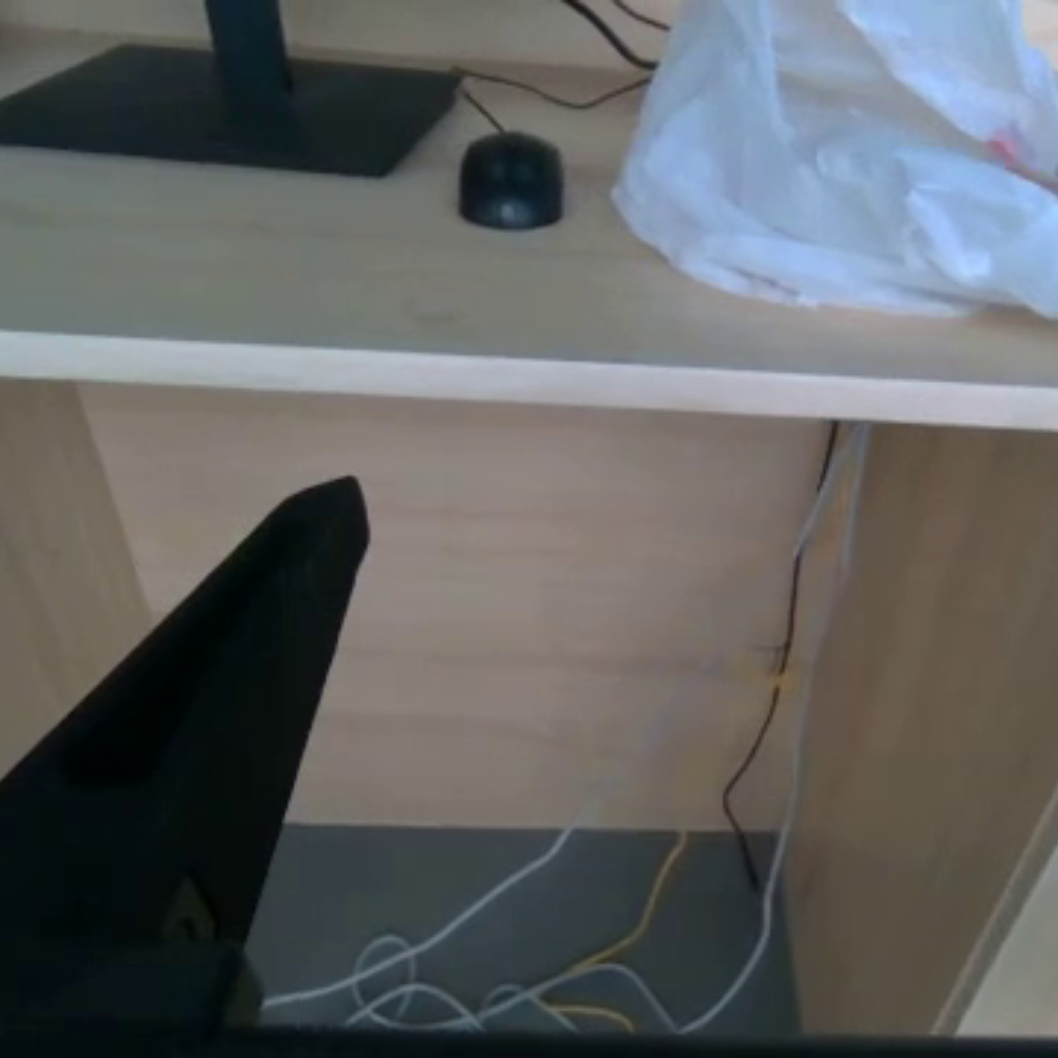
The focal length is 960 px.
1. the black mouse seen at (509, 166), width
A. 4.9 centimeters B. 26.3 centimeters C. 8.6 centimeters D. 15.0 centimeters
A
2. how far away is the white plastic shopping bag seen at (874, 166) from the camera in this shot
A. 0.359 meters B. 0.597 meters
A
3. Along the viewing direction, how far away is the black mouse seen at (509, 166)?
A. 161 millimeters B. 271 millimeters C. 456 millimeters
C
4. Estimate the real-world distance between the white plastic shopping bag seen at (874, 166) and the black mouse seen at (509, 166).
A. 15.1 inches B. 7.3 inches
B
